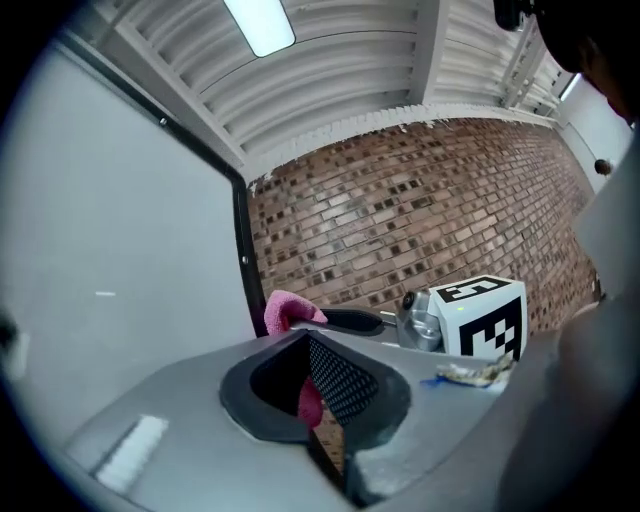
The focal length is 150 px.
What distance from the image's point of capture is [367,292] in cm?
67.3

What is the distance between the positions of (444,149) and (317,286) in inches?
46.31

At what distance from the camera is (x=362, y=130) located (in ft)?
2.833

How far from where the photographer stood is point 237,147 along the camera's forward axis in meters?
0.993

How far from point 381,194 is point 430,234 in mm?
323

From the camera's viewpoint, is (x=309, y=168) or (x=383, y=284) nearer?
(x=383, y=284)

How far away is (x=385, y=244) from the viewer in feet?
2.281

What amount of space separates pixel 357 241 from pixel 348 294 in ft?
0.845

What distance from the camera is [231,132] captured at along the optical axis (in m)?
0.903

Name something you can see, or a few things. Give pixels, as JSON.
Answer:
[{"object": "cloth", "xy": [285, 308]}]

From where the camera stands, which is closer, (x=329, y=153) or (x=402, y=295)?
(x=402, y=295)

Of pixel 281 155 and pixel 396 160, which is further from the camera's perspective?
pixel 281 155

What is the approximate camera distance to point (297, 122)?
3.361 feet

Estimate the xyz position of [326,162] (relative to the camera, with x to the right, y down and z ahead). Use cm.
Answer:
(1.4, -57.9, 85.7)

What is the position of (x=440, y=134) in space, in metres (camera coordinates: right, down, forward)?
(0.823, -0.861, 0.742)

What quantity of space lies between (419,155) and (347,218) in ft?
2.068

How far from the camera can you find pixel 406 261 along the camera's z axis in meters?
0.660

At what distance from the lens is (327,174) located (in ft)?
2.740
